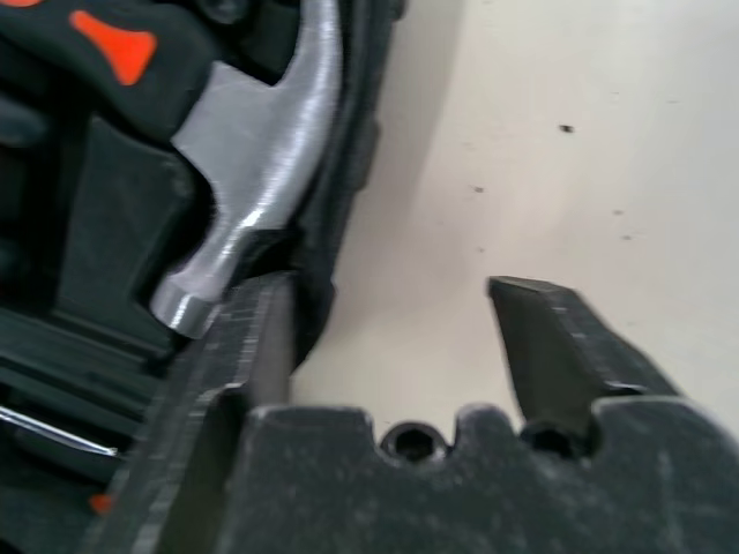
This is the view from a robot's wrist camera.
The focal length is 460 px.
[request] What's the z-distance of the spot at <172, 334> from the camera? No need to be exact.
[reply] ~11 cm.
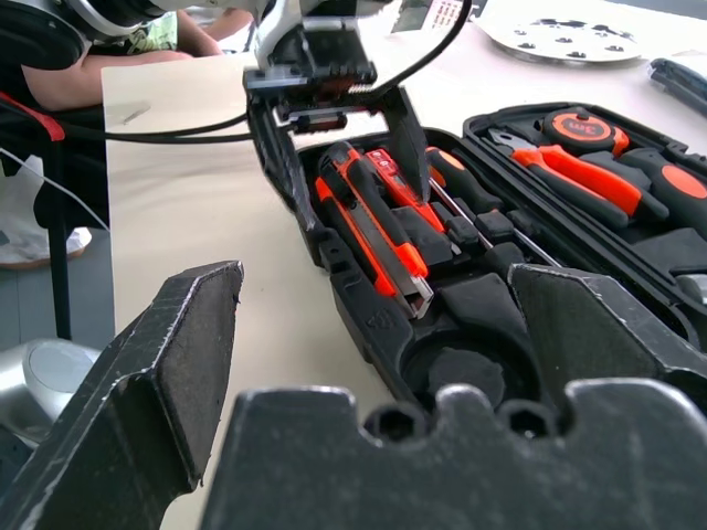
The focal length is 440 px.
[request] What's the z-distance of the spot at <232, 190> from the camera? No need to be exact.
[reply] ~33 cm.
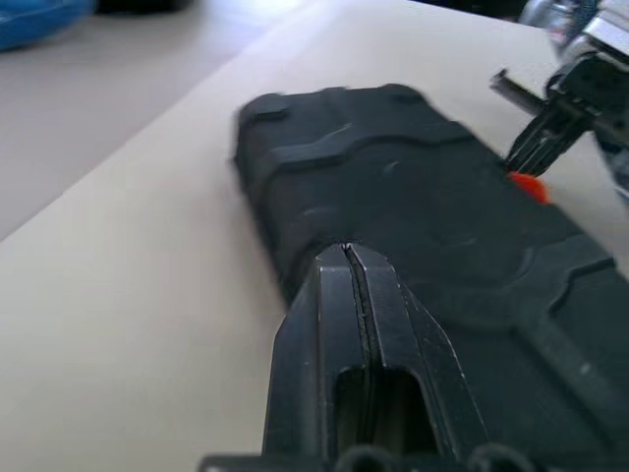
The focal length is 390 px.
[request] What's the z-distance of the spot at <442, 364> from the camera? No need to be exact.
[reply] ~6 cm.
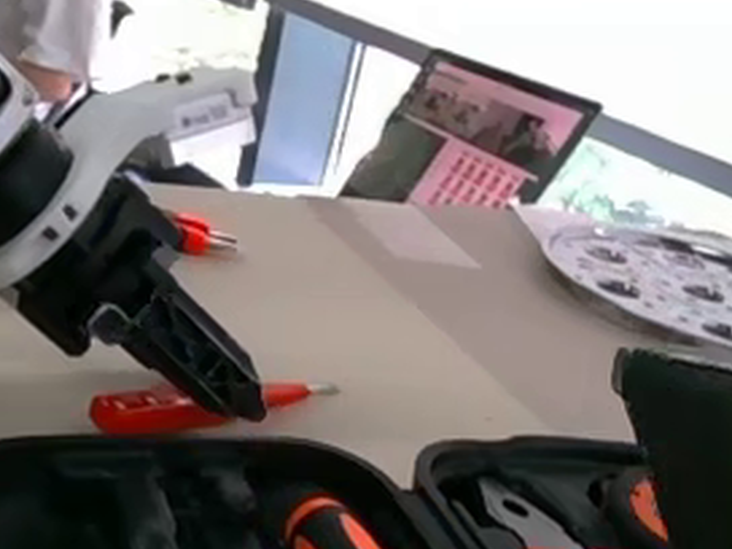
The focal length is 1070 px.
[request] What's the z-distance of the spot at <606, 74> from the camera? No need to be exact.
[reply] ~109 cm.
